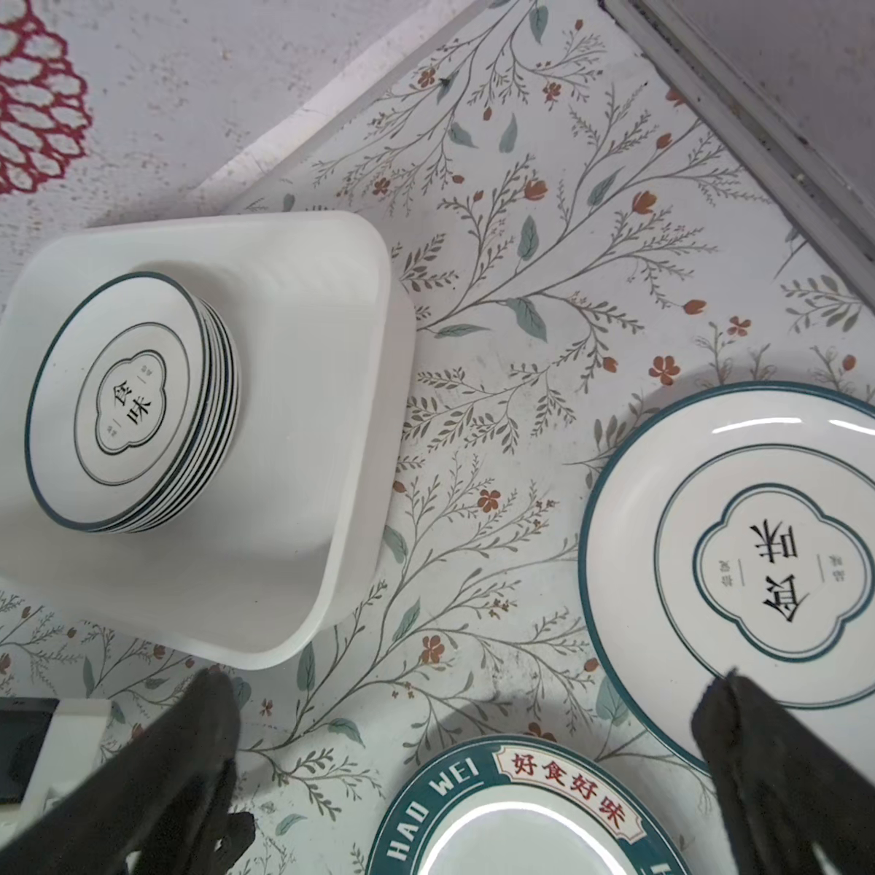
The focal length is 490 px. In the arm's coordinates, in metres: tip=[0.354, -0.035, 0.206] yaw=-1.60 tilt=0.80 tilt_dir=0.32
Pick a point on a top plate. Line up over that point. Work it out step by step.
Top plate: at (793, 551)
Spot straight below the gripper: (593, 629)
Offset right in the image: about 0.100 m
Offset up in the image: about 0.037 m
Image right, in the arm's axes = (cos(yaw), sin(yaw)) = (cos(-1.60), sin(-1.60)) = (-0.029, -1.000)
Image up, in the arm's axes = (-sin(yaw), cos(yaw)) = (1.000, -0.029)
Move = offset right * image right + offset up * image up = 0.100 * (-0.029, -1.000) + 0.037 * (1.000, -0.029) = (0.034, -0.101) m
Target = tip + move = (0.354, -0.035) + (0.034, -0.101) = (0.388, -0.136) m
Distance to move = sqrt(0.034^2 + (-0.101)^2) = 0.107 m
Lined up to begin with (within 0.02 m)? 0.107 >= 0.02, so no
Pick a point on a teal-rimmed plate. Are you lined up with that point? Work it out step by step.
Teal-rimmed plate: at (511, 806)
Spot straight below the gripper: (593, 629)
Offset right in the image: about -0.050 m
Offset up in the image: about -0.088 m
Image right, in the arm's axes = (cos(yaw), sin(yaw)) = (cos(-1.60), sin(-1.60)) = (-0.029, -1.000)
Image up, in the arm's axes = (-sin(yaw), cos(yaw)) = (1.000, -0.029)
Move = offset right * image right + offset up * image up = -0.050 * (-0.029, -1.000) + (-0.088) * (1.000, -0.029) = (-0.087, 0.053) m
Target = tip + move = (0.354, -0.035) + (-0.087, 0.053) = (0.267, 0.018) m
Distance to move = sqrt((-0.087)^2 + 0.053^2) = 0.102 m
Lined up (within 0.02 m)? 0.102 >= 0.02, so no
